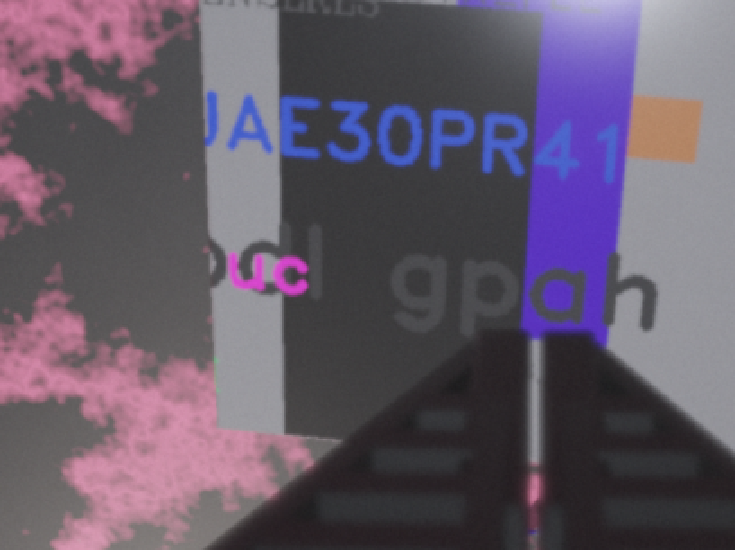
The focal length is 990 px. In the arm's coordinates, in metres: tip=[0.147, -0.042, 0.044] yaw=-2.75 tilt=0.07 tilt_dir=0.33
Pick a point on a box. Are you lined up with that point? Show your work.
Box: pixel (559, 155)
Where the gripper would land: (564, 188)
Offset right in the image: about 0.000 m
Offset up in the image: about 0.007 m
Image right, in the arm's axes = (cos(yaw), sin(yaw)) = (cos(-2.75), sin(-2.75)) = (-0.924, -0.382)
Image up, in the arm's axes = (-sin(yaw), cos(yaw)) = (0.382, -0.924)
Move = offset right * image right + offset up * image up = 0.000 * (-0.924, -0.382) + 0.007 * (0.382, -0.924) = (0.003, -0.006) m
Target = tip + move = (0.147, -0.042) + (0.003, -0.006) = (0.150, -0.048) m
Length of the move = sqrt(0.003^2 + (-0.006)^2) = 0.007 m
Lined up (within 0.02 m)? 0.007 < 0.02, so yes
